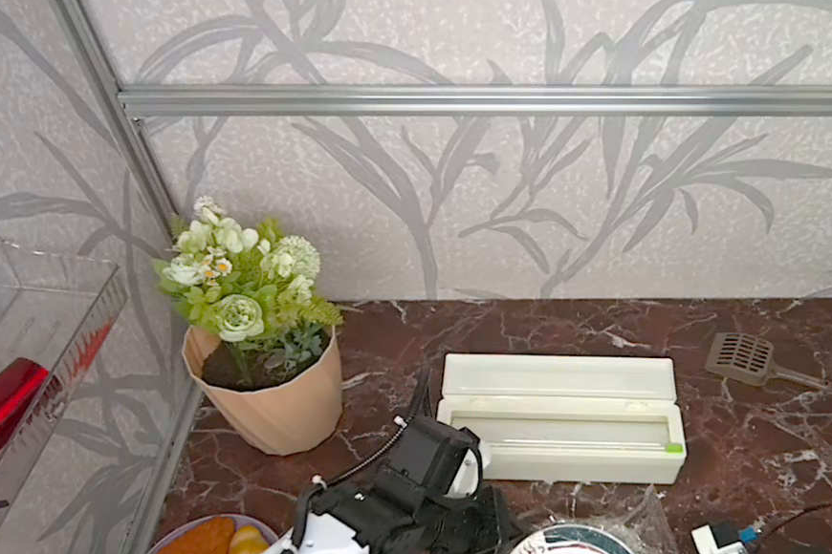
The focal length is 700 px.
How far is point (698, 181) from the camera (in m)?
1.095
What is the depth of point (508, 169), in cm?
107.5
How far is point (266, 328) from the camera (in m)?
0.851
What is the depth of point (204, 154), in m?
1.044
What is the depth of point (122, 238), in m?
1.015
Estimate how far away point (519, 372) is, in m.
1.028
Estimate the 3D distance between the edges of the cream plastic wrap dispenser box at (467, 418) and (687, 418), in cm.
30.8
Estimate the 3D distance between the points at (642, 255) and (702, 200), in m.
0.139
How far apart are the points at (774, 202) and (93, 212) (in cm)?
99.8
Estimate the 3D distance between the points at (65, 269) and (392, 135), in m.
0.464
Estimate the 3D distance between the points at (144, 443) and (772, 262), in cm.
106.4
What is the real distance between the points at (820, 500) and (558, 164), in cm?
62.1
